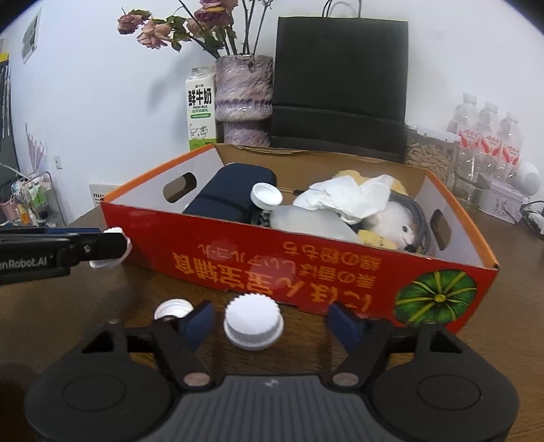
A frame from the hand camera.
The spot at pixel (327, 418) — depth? Somewhere near 1.7 inches.
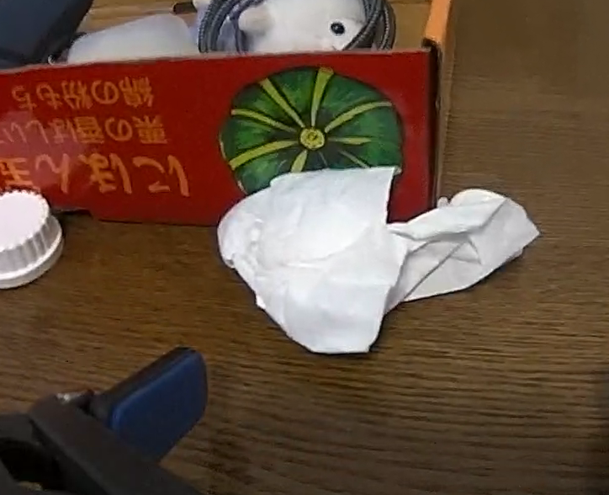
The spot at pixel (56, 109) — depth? Somewhere near 8.0 inches.
